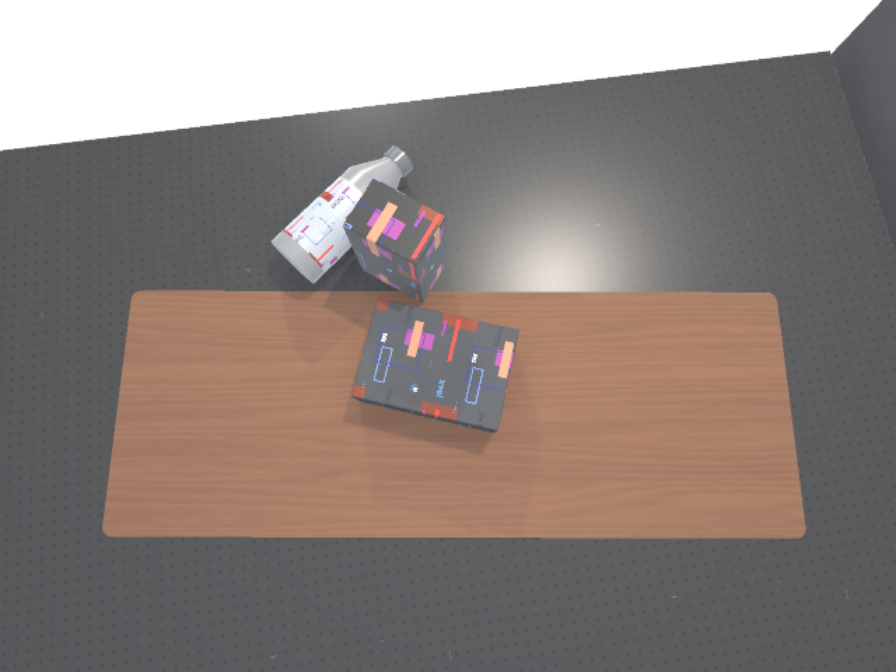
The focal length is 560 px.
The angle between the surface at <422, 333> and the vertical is 90°.
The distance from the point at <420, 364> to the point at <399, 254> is 11 centimeters.
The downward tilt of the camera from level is 78°.
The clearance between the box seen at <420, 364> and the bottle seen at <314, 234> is 6 centimeters.
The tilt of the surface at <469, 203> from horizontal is 0°.
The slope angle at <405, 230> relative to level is 0°.
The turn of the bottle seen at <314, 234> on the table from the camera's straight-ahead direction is 43°.
